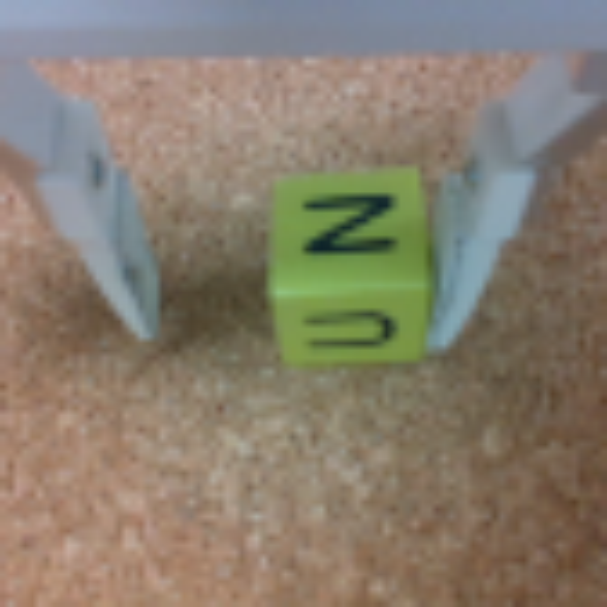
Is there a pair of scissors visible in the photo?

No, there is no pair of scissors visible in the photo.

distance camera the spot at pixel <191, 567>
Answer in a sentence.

From the viewpoint of this photo, the spot at pixel <191, 567> is 16.3 cm away.

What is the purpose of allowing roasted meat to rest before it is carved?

Resting allows the juices to settle within the meat, so that less liquid is lost when it is carved.

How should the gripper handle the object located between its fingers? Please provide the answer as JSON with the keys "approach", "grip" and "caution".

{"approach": "Centre the open fingers around the object before closing.", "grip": "Close evenly on two opposite side faces with gentle, steady pressure.", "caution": "Avoid pushing the object sideways, as one finger is already beside it."}

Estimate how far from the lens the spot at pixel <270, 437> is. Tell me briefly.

The depth of the spot at pixel <270, 437> is 17.7 cm.

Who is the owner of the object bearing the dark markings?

The photo does not show who owns the object, so this cannot be determined.

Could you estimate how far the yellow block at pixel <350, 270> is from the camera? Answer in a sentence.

The z-distance from the camera to the yellow block at pixel <350, 270> is 16.9 cm.

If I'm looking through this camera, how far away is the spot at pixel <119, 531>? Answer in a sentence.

The estimated depth of the spot at pixel <119, 531> from the camera is 16.9 cm.

